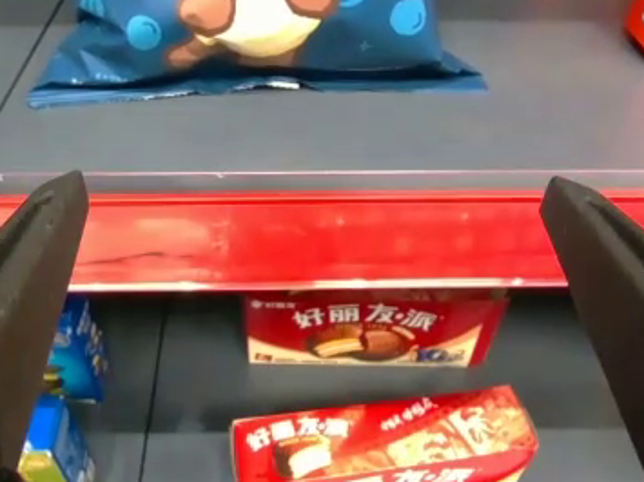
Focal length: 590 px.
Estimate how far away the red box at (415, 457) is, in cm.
48.2
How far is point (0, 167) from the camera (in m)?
0.24
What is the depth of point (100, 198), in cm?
23.3
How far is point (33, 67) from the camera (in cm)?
30.5
